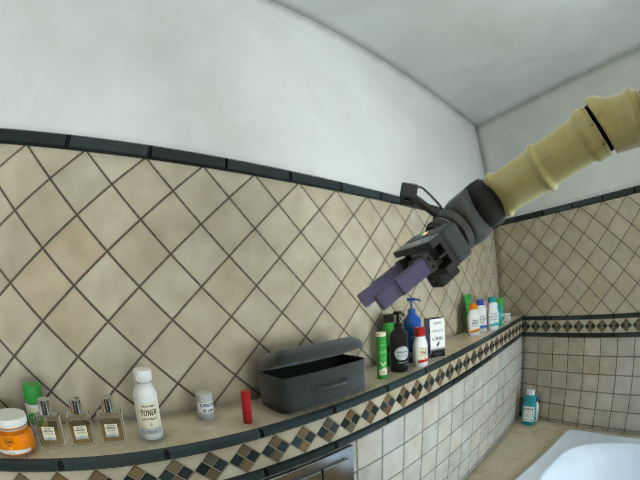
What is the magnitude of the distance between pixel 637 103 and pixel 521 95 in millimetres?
1745

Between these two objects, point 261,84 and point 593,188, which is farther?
point 593,188

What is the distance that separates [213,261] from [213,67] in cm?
53.8

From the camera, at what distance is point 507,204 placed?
397 millimetres

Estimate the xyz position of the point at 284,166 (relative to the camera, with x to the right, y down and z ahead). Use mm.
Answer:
(-101, -208, 900)

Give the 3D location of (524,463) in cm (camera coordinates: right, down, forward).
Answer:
(95.7, 104.5, 104.7)

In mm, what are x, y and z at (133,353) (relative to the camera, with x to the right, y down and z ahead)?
(-389, 237, 571)

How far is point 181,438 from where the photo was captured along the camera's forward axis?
1.585 feet

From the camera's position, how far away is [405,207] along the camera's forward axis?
124.8 centimetres

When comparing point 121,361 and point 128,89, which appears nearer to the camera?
point 121,361

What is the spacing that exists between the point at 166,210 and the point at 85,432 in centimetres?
48.9

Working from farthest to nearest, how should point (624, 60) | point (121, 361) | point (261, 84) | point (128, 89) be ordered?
point (624, 60) > point (261, 84) > point (128, 89) > point (121, 361)

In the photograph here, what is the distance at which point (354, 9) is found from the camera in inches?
40.33

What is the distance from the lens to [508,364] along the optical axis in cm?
145.4

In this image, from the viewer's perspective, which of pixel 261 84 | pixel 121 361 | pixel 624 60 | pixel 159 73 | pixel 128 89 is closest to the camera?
pixel 121 361

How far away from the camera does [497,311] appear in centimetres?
140.5

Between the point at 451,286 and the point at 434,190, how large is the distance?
454mm

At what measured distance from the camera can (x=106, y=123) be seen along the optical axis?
0.590 metres

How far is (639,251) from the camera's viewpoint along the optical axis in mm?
1016

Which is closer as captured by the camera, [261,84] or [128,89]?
[128,89]

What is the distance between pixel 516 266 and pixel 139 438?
6.542ft

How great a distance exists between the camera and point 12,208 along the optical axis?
439 millimetres

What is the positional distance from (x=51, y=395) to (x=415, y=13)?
1627 mm
